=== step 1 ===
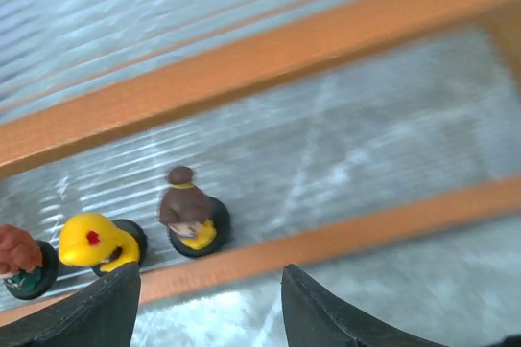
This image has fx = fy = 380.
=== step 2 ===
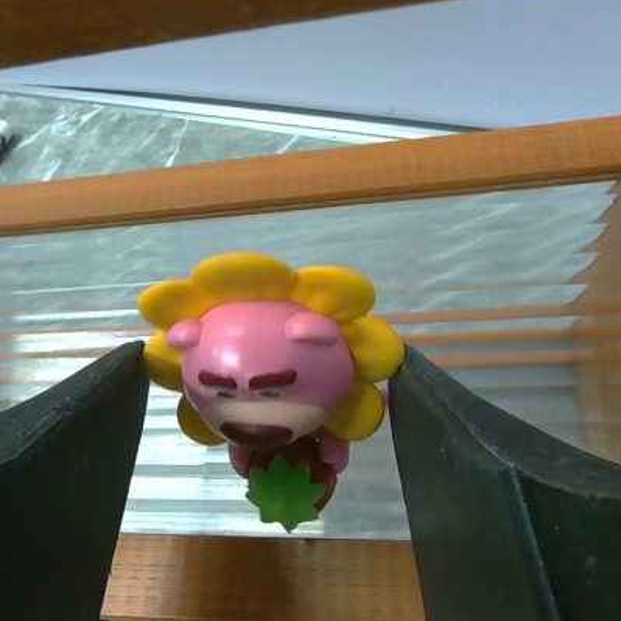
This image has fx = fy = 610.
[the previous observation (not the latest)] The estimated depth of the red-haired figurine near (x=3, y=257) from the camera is 24.1 cm.
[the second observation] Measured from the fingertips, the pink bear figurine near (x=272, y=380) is 3.1 cm away.
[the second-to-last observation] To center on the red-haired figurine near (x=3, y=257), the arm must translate left.
